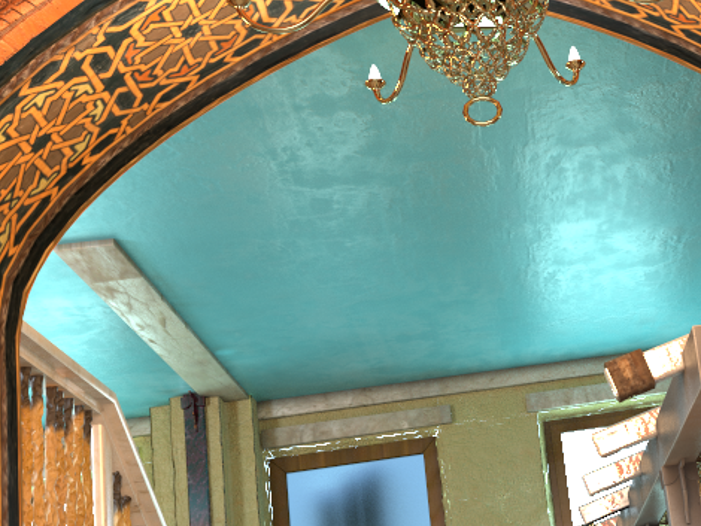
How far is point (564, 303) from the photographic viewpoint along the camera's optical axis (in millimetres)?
10442

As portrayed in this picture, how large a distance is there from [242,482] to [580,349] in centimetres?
319

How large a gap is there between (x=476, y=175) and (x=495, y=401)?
4.55 metres

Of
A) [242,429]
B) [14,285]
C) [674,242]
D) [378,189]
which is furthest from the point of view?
[242,429]

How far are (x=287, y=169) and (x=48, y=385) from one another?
2.04 m

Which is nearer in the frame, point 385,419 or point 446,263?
point 446,263

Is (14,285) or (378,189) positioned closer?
(14,285)

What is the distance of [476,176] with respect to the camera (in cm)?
800

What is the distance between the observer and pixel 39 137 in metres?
5.32

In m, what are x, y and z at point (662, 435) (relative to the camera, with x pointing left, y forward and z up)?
(-1.56, 6.34, -0.88)

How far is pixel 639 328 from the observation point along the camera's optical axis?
37.1 ft

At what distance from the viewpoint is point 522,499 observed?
463 inches

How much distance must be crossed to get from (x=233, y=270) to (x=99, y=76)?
3.95m

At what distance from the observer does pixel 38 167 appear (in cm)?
543

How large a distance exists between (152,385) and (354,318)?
2.09 m

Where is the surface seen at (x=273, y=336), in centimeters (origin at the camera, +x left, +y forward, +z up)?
(56, 1059, -58)

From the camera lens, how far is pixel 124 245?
8.65 metres

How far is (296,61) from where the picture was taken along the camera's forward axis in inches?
261

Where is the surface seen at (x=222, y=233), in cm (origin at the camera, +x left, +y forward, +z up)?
(75, 857, 18)

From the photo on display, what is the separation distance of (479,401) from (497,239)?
11.4 feet

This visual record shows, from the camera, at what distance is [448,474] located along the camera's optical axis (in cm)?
1192

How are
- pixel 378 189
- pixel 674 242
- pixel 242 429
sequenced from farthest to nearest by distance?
pixel 242 429 → pixel 674 242 → pixel 378 189
